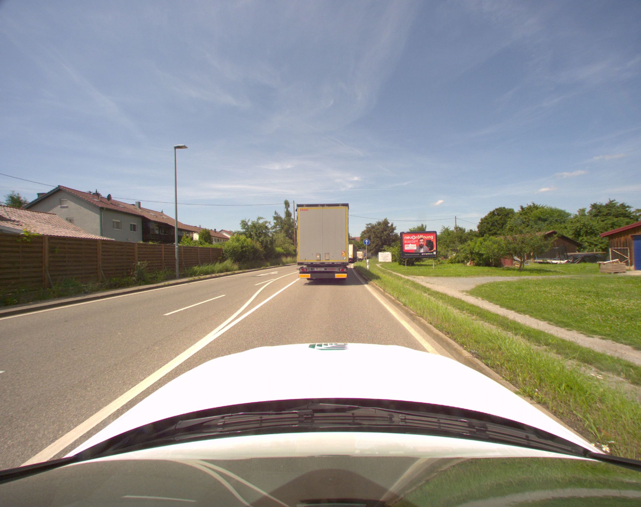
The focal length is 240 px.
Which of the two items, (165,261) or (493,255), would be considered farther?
(493,255)

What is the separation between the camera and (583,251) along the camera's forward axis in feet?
114

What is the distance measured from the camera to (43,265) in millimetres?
8186

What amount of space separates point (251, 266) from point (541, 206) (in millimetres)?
59603

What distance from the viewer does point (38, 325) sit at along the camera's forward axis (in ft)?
17.6

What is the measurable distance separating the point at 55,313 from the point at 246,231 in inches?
963

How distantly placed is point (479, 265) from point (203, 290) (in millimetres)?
28956

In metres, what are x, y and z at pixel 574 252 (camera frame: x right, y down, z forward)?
(34.47, 0.04, 33.17)

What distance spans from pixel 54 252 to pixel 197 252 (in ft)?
29.9

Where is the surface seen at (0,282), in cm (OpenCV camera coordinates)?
(-963, 89, 712)

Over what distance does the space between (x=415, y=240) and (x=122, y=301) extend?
24464 mm

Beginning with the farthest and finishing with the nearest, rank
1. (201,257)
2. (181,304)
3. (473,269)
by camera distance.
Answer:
(473,269) → (201,257) → (181,304)

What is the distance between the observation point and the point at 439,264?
109 ft

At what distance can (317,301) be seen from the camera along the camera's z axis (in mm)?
7792

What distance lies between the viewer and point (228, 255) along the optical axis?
21659 millimetres

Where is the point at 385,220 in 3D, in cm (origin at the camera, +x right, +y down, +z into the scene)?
(1231, -626, 4879)

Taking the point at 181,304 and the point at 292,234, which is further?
the point at 292,234

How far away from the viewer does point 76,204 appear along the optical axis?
95.5 ft

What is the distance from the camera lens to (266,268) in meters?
25.0

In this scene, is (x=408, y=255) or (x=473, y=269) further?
(x=408, y=255)

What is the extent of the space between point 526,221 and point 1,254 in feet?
220

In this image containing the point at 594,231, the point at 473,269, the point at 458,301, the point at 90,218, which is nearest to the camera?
the point at 458,301

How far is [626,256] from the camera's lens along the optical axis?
22.8 m
